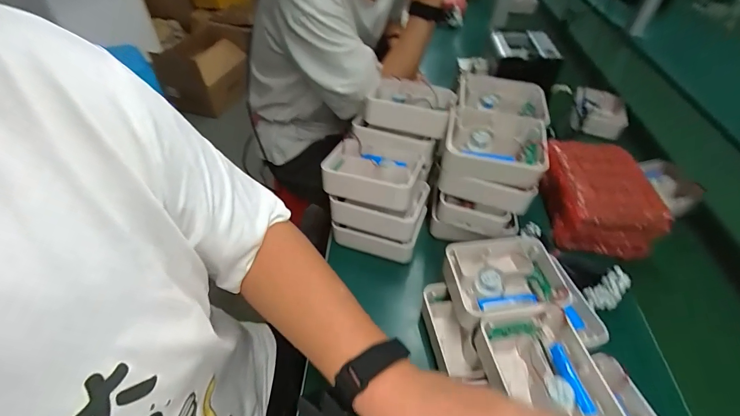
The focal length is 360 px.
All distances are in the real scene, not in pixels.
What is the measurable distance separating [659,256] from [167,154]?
2.532 ft

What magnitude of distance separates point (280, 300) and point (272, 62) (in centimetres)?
60.2

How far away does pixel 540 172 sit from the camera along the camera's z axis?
1.450ft

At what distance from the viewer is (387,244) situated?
515 millimetres

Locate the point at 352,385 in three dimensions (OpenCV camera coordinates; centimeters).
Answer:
(-1.4, 14.7, 29.5)

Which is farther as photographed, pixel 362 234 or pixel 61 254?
pixel 362 234

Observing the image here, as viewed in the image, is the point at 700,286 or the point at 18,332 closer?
the point at 18,332

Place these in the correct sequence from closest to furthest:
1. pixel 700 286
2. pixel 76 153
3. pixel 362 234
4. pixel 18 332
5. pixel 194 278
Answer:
1. pixel 18 332
2. pixel 76 153
3. pixel 194 278
4. pixel 362 234
5. pixel 700 286

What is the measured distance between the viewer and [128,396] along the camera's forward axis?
0.224 metres

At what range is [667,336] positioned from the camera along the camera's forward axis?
65.2 cm

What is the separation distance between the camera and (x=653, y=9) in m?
1.096

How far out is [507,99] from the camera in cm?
55.7

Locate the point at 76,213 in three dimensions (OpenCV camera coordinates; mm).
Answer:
(-161, 3, 195)

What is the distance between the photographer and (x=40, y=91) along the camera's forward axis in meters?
0.182

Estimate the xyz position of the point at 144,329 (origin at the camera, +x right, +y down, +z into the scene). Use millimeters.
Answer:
(-147, 79, 233)

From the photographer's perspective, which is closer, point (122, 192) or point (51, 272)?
point (51, 272)

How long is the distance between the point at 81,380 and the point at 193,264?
10.9 centimetres

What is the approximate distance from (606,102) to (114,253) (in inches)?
37.69

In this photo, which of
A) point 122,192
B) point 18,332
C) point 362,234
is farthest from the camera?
point 362,234

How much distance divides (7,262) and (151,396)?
0.423 feet

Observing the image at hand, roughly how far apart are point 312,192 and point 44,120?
31.52 inches

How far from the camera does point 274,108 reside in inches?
34.84

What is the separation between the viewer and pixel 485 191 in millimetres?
480
